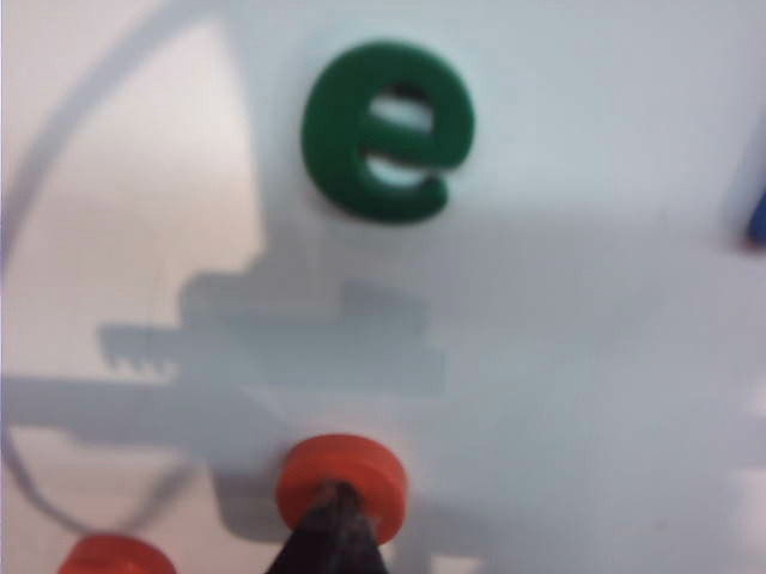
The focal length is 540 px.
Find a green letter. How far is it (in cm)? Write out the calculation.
Pixel: (341, 130)
Endpoints: (351, 211), (421, 49)
Size in pixels = sqrt((421 - 351)**2 + (211 - 49)**2) = 176 px
Actual size ~ 2.5 cm
Distance = focal length * actual size / size in pixels = 540 * 2.5 / 176 = 7.7 cm
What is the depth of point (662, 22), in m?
0.073
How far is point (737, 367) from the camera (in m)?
0.095
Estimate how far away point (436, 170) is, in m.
0.081
